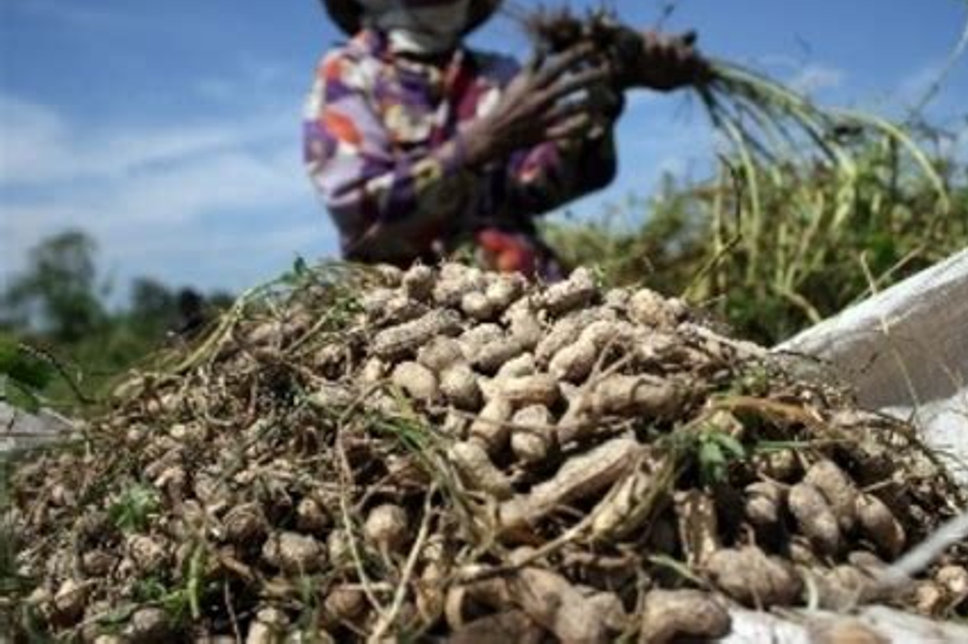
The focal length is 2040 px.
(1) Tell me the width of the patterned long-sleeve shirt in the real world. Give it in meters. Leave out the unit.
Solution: 0.44
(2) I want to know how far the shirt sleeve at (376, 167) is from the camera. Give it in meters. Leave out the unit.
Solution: 3.38
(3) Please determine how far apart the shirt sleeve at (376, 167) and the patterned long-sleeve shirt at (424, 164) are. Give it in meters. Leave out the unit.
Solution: 0.08
